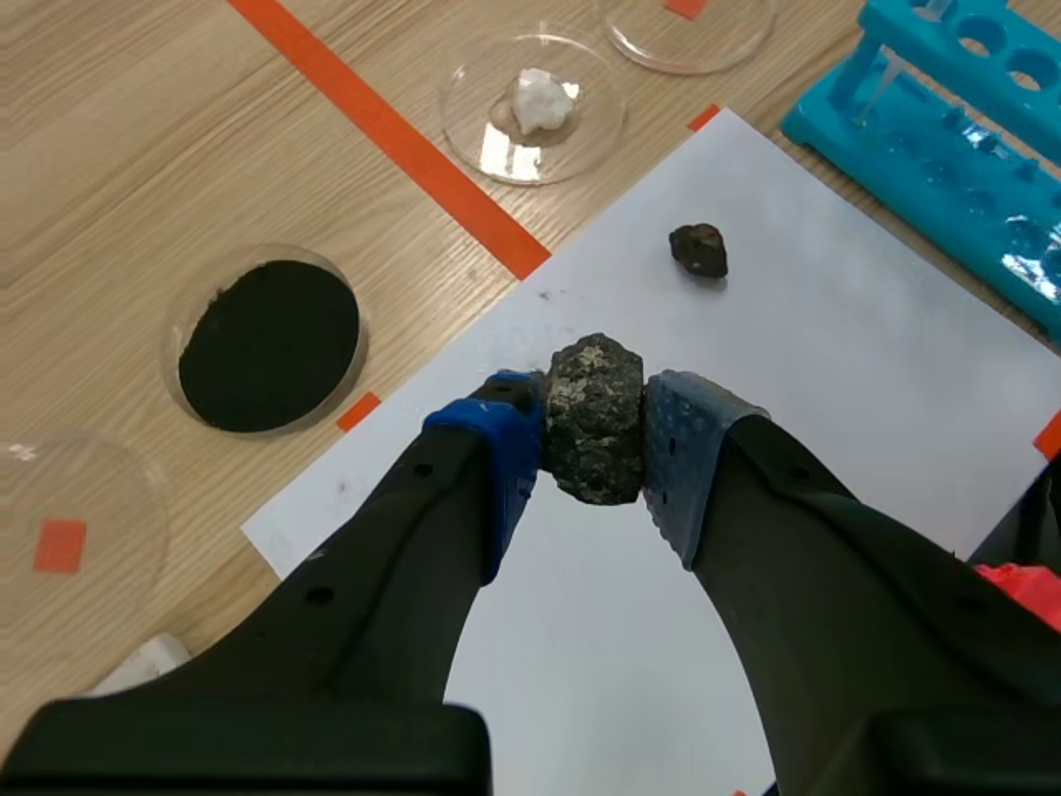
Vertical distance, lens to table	10.5 inches
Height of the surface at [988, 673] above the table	7.8 inches
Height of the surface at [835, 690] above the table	6.8 inches
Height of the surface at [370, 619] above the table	7.4 inches
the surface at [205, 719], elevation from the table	8.3 inches
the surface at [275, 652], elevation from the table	7.6 inches
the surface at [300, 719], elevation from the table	8.3 inches
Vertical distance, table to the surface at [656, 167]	0.0 inches
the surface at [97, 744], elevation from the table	8.4 inches
